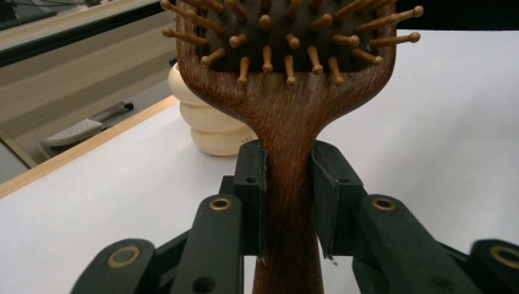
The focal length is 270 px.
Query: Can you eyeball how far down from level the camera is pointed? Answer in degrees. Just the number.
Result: 36
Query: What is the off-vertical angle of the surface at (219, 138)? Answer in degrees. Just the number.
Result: 12
